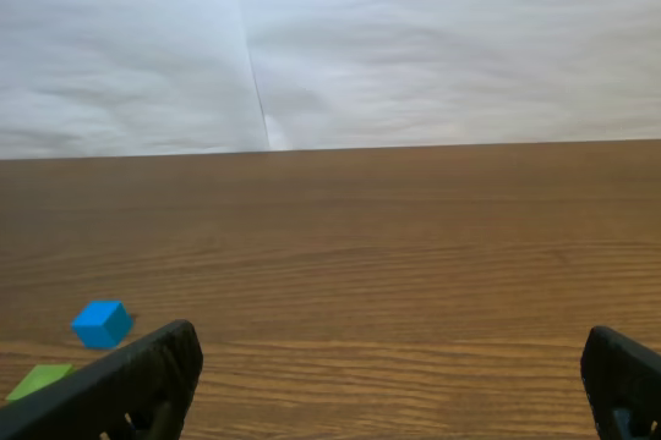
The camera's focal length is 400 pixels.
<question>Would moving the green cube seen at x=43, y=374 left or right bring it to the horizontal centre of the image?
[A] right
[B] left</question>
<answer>A</answer>
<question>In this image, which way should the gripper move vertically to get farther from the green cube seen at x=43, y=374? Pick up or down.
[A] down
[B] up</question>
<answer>B</answer>
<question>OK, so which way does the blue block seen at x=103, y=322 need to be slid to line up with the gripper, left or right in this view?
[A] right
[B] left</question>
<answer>A</answer>
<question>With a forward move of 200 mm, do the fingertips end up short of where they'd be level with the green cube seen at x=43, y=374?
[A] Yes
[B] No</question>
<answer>B</answer>
